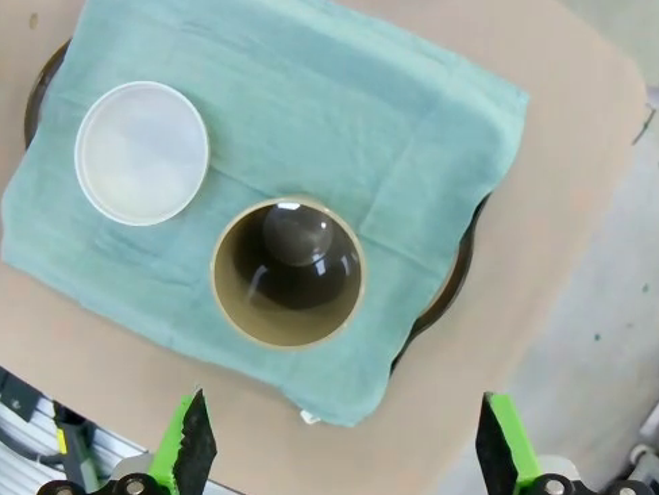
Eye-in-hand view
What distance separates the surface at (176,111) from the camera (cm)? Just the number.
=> 37.4
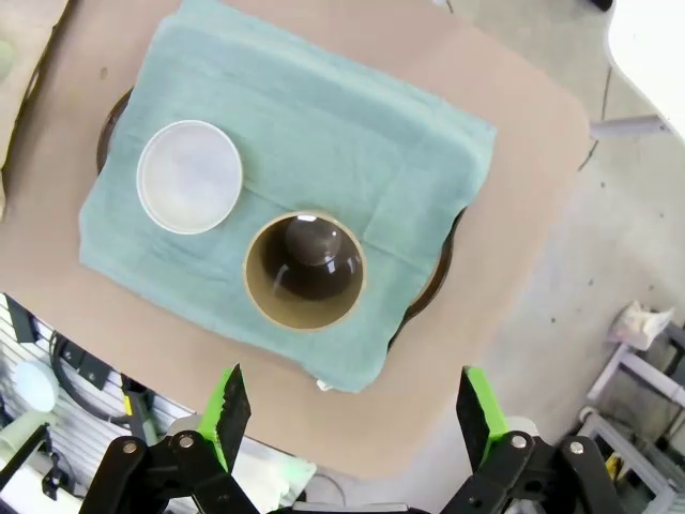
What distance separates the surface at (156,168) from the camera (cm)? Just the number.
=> 35.7
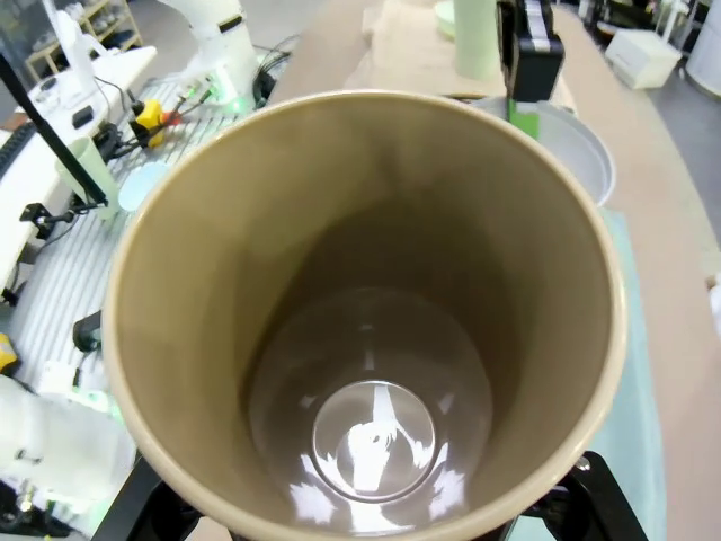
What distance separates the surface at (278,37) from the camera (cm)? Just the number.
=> 238.2
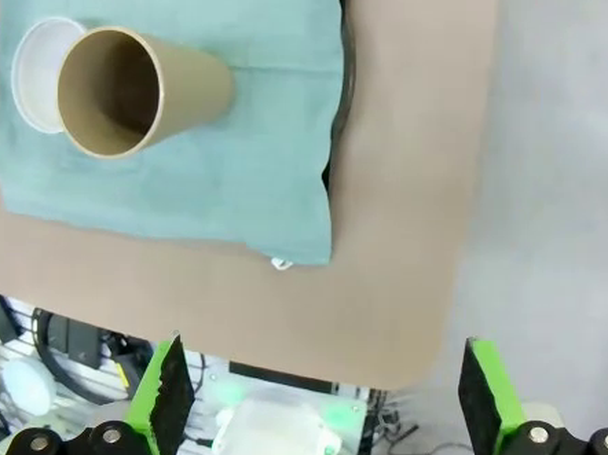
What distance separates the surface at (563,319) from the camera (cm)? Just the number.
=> 130.7
